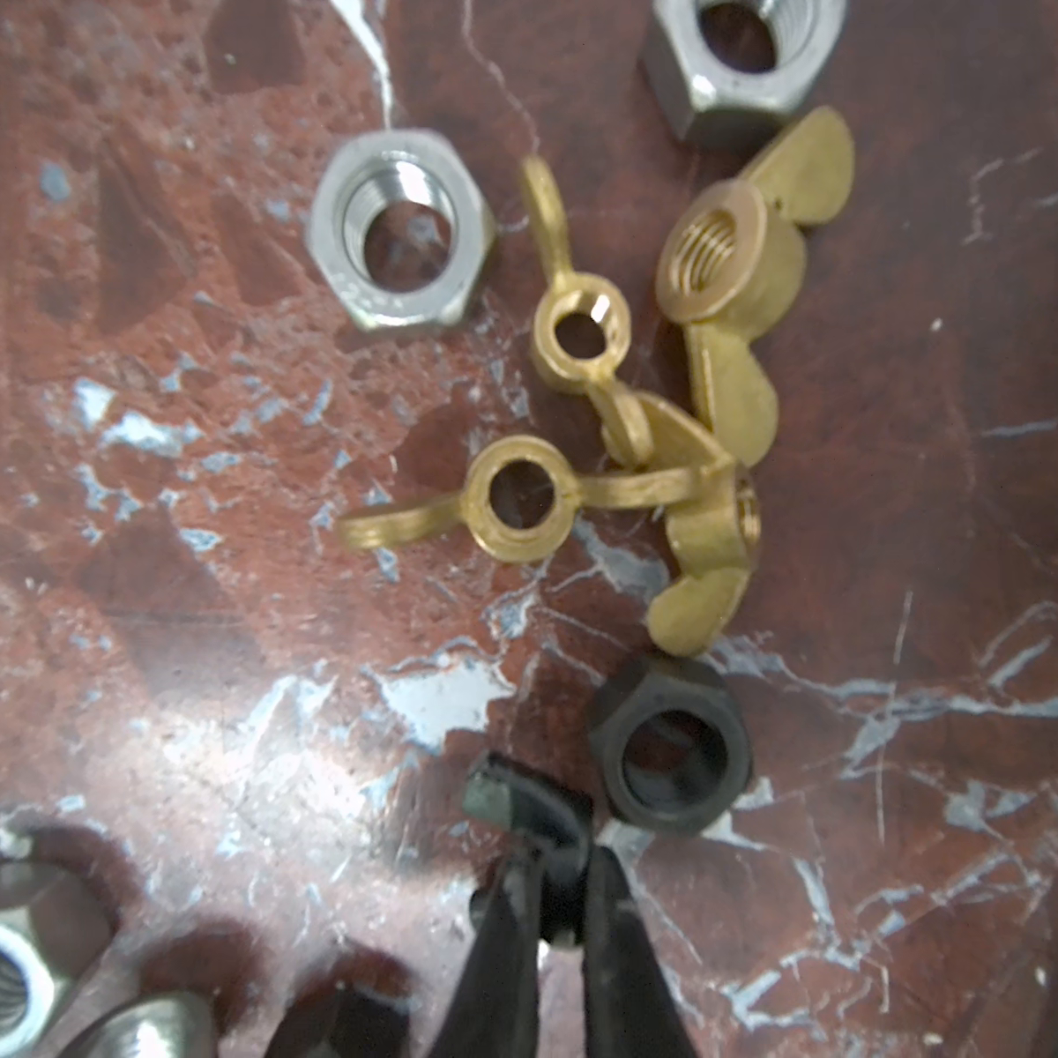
<question>Checking: how far is the silver nut at (x=390, y=167) from the black nut at (x=666, y=787)?
(1) 204 mm
(2) 140 mm
(3) 67 mm
(4) 97 mm</question>
<answer>(4)</answer>
<question>width of the silver nut at (x=390, y=167)?
(1) 24 mm
(2) 13 mm</question>
<answer>(1)</answer>
<question>What depth does the camera see the silver nut at (x=390, y=167) at?
(1) 81 mm
(2) 57 mm
(3) 115 mm
(4) 41 mm</question>
<answer>(1)</answer>
